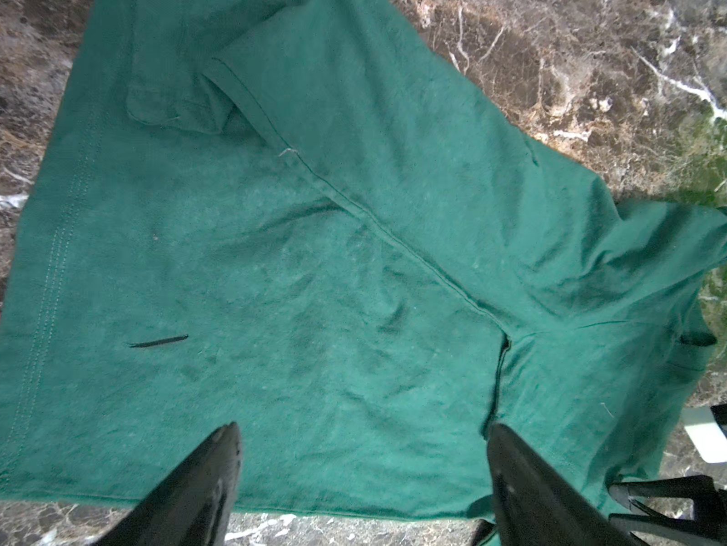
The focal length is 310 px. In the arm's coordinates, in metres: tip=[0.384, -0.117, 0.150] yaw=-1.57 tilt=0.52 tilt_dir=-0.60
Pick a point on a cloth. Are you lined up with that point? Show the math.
Cloth: at (407, 281)
Going straight down, the gripper lands at: (300, 331)
Offset right in the image ≈ 0.083 m
Offset up in the image ≈ 0.031 m
Image right, in the arm's axes = (cos(yaw), sin(yaw)) = (cos(-1.57), sin(-1.57)) = (0.001, -1.000)
Image up, in the arm's axes = (-sin(yaw), cos(yaw)) = (1.000, 0.001)
Move = offset right · image right + offset up · image up = 0.083 · (0.001, -1.000) + 0.031 · (1.000, 0.001) = (0.031, -0.083) m
Goal = tip + move = (0.384, -0.117) + (0.031, -0.083) = (0.415, -0.200) m
Distance to move = √(0.031² + (-0.083)²) = 0.089 m
Lined up (within 0.02 m)? 0.089 ≥ 0.02, so no
